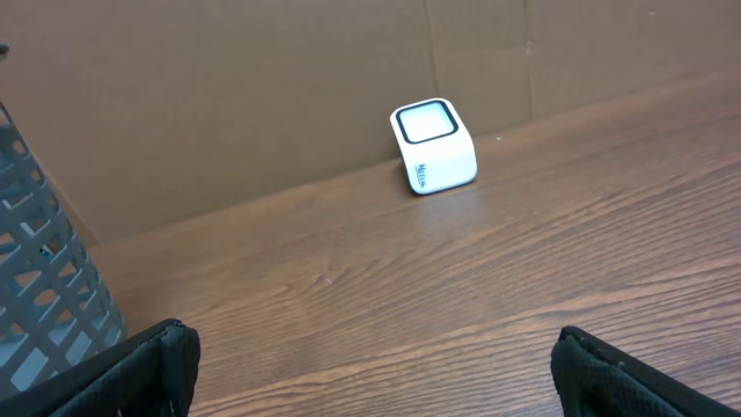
Q1. What lateral offset separates the grey lattice basket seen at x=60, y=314 from the gripper's fingertips?
A) right: 22.5 cm B) left: 22.5 cm
A1. B

Q2. How far must the jaws travel forward to reach the level of the grey lattice basket?
A) 8.2 cm B) 13.7 cm
A2. B

